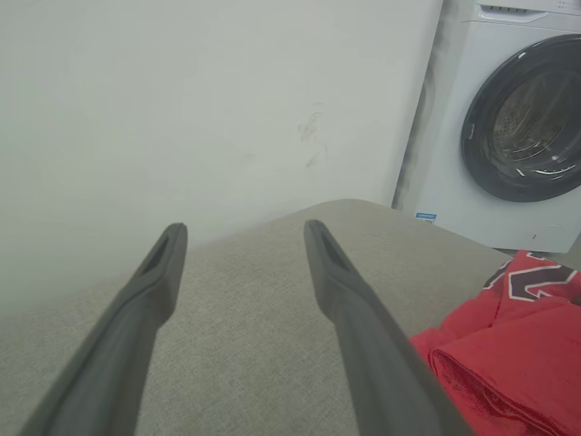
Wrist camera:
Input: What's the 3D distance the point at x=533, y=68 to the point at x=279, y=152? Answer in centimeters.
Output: 78.8
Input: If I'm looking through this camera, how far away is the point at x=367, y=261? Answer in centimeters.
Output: 41.2
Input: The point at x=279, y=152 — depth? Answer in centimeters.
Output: 69.4
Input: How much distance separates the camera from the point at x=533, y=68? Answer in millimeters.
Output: 864
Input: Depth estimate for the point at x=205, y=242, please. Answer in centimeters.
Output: 63.6
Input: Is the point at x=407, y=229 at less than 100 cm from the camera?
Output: Yep
